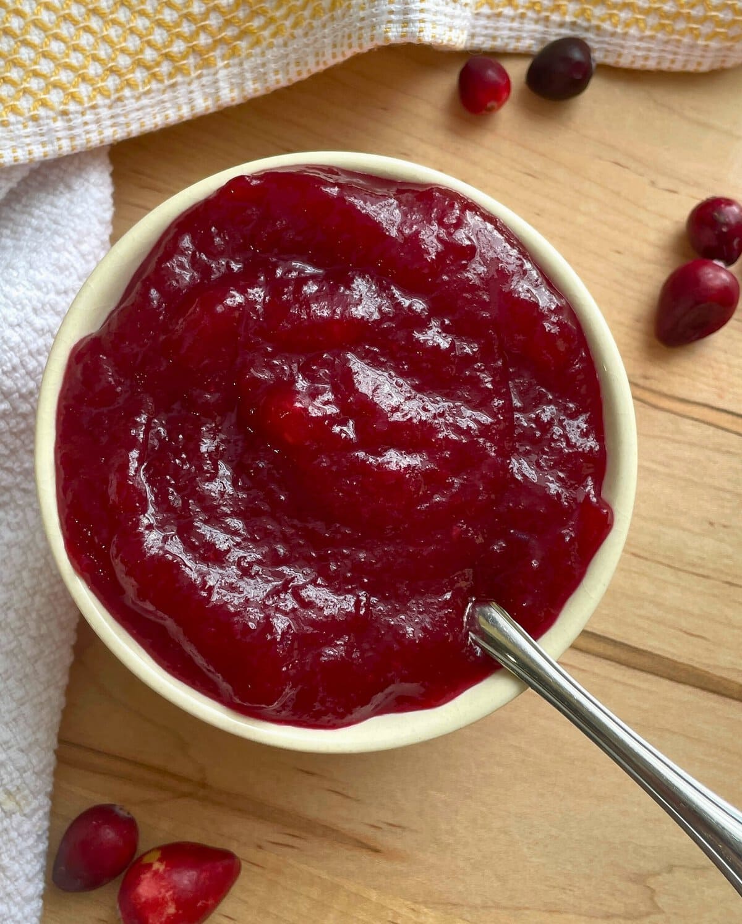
the red jam in bowl at <332, 444> width, estimated: 94 mm
the red cranberry at <695, 302> width estimate: 15 mm
the white ceramic bowl at <383, 724> width (real): 105 mm
depth to the white ceramic bowl at <383, 724>: 230 mm
